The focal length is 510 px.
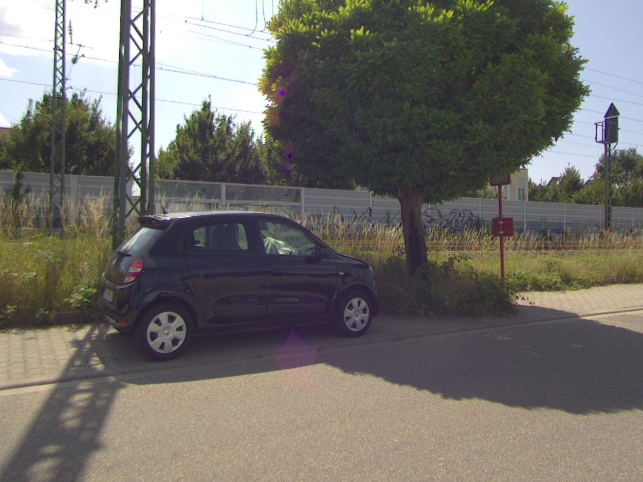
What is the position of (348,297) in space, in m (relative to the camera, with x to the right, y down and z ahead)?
(0.34, 0.69, 6.58)

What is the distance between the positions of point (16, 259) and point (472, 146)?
279 inches

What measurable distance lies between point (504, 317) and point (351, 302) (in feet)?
10.6

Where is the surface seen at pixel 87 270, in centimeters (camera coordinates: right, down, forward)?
(-354, 43, 751)

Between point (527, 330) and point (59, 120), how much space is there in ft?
71.9

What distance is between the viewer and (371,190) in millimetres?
9689

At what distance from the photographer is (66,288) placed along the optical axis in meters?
7.15

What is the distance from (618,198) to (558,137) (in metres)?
57.2

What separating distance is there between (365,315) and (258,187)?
25810mm

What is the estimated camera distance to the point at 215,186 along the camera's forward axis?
28565mm

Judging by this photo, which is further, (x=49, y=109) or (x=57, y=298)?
(x=49, y=109)

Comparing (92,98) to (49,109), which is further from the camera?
(92,98)

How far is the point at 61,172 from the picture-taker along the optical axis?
22.0 m

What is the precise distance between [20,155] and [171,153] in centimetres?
843

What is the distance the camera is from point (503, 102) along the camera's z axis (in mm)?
7585

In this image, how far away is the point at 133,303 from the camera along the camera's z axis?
5.01 m

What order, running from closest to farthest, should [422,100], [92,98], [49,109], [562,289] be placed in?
[422,100], [562,289], [49,109], [92,98]

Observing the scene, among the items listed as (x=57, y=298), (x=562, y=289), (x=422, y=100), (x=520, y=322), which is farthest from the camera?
(x=562, y=289)

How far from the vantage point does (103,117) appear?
1114 inches

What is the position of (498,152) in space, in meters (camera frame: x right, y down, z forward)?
(2.90, -1.40, 8.40)

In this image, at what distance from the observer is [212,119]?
30.7m

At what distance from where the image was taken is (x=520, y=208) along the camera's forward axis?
40599mm

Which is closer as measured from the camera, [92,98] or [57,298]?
[57,298]
